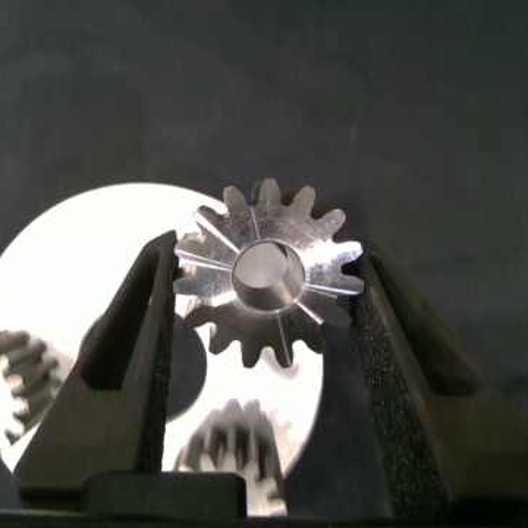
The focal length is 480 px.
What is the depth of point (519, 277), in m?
0.180
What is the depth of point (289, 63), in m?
0.181
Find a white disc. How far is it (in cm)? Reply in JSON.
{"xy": [65, 263], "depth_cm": 18.3}
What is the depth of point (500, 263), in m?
0.180
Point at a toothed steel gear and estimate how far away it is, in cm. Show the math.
Location: (264, 258)
Edge pixels: (269, 179), (269, 346)
Span in pixels = 346 − 179 = 167 px
Real span ≈ 3.7 cm
Depth = focal length × real span ÷ span in pixels = 480 × 3.7 ÷ 167 = 10.6 cm
